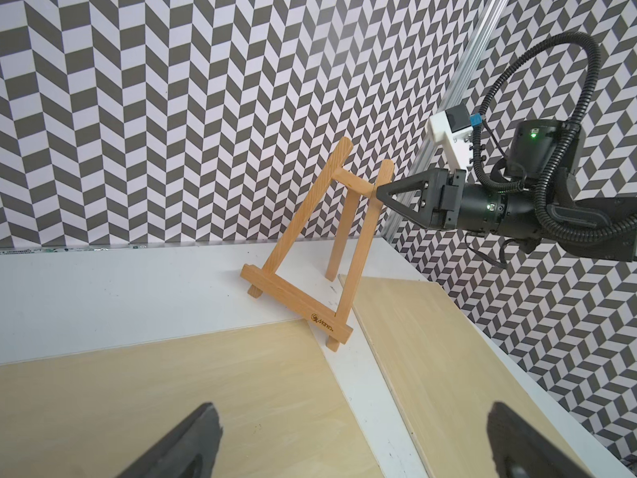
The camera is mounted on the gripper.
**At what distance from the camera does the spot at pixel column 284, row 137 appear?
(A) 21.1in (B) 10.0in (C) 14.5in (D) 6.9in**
(A) 21.1in

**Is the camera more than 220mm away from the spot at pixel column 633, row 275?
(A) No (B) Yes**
(B) Yes

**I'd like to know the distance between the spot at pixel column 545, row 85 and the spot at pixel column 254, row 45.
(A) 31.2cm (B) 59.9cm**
(B) 59.9cm

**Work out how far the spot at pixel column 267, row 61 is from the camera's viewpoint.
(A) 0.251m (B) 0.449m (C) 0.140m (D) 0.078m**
(B) 0.449m

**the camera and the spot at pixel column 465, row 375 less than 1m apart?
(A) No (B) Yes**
(B) Yes

